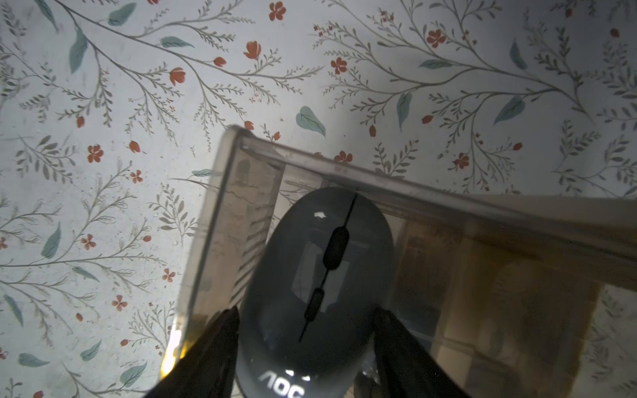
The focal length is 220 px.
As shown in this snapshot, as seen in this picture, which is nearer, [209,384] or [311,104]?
[209,384]

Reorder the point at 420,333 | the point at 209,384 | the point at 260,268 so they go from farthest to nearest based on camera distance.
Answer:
1. the point at 420,333
2. the point at 260,268
3. the point at 209,384

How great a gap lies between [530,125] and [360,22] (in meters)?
0.176

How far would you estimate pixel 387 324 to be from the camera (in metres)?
0.087

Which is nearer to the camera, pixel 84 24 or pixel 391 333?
pixel 391 333

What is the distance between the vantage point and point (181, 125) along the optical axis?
0.209 meters

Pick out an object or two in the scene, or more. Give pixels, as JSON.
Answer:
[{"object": "dark grey mouse", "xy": [320, 268]}, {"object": "translucent drawer", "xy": [206, 241]}]

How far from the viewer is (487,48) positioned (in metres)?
0.201

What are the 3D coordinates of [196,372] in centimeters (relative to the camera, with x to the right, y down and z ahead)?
(-3.1, 4.5, 6.1)

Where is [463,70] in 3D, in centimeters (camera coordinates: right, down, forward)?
(14.0, -10.5, 20.2)

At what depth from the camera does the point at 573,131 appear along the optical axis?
0.200m

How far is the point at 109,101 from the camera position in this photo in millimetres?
210

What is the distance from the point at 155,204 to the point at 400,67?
0.841 feet

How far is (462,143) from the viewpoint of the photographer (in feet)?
0.665

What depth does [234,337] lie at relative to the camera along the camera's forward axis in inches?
3.20

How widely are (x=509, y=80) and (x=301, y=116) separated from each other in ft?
0.622

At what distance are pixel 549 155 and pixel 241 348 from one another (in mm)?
283

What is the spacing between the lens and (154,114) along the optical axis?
210mm
